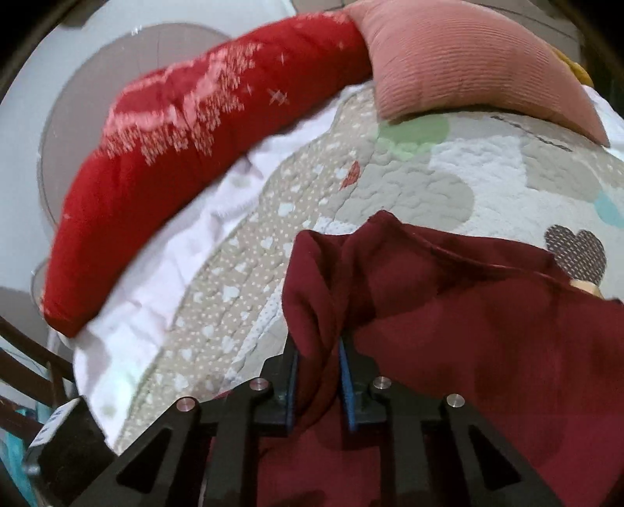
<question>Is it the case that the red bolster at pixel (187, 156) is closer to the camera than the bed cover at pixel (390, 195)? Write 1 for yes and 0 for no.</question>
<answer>0</answer>
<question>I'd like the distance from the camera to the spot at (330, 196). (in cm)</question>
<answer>21.9 centimeters</answer>
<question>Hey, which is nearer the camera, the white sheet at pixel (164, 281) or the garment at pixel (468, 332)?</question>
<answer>the garment</answer>
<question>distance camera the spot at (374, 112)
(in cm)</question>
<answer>25.9 centimeters</answer>
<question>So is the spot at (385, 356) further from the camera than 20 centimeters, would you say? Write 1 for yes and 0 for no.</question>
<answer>0</answer>
